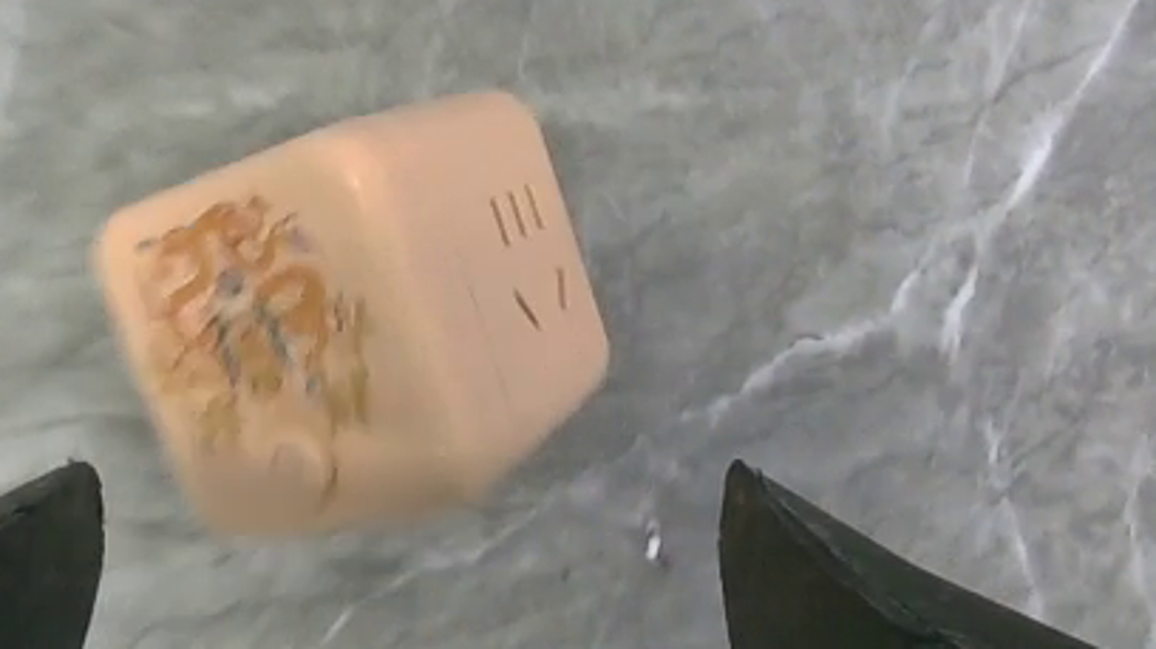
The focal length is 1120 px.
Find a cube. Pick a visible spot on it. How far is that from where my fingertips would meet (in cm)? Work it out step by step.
Where the fingertips would meet: pixel (403, 498), depth: about 14.9 cm
Cube: pixel (355, 310), depth: about 15.2 cm
Ahead = object depth - fingertip depth = 15.2 - 14.9 = 0.3 cm
Right of the fingertips: about -0.7 cm
Down from the fingertips: about -2.5 cm
Distance = sqrt(ahead^2 + right^2 + down^2) = sqrt(0.3^2 + (-0.7)^2 + (-2.5)^2) = 2.6 cm
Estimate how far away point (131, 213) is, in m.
0.171
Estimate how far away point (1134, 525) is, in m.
0.282
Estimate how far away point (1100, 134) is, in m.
0.270
